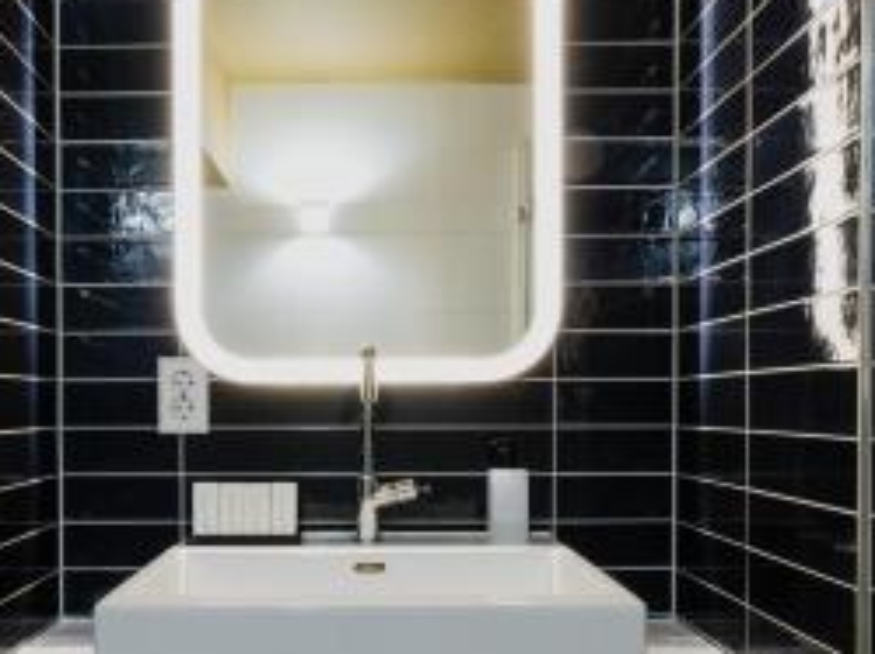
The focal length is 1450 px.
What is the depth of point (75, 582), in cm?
197.6
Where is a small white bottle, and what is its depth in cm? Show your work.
Location: (505, 494)
Opposite edges: (502, 438), (512, 543)
Size in pixels = √((512 - 502)² + (543 - 438)²) = 105 px
Real size ≈ 13.9 cm
Depth = focal length × real size / size in pixels = 1450 × 13.9 / 105 = 192.0 cm
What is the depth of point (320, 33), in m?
1.942
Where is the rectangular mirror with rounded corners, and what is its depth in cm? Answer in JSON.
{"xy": [369, 124], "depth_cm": 193.4}
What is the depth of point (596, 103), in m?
1.956
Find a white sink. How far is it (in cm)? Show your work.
Location: (376, 648)
Opposite edges: (103, 641), (642, 648)
Size in pixels = √((642 - 103)² + (648 - 641)²) = 539 px
Real size ≈ 52.4 cm
Depth = focal length × real size / size in pixels = 1450 × 52.4 / 539 = 141.0 cm
